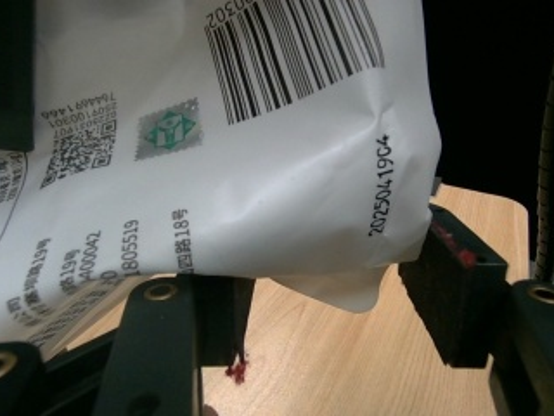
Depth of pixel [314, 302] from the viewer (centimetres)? 24.9cm
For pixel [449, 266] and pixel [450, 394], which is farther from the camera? pixel [450, 394]
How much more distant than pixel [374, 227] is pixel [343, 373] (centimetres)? 13.3cm
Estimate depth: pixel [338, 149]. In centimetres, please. 6.4cm
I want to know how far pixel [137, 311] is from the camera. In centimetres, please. 6.2cm
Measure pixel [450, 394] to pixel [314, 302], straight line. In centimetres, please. 9.4cm
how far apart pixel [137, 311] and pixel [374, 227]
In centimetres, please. 4.4cm
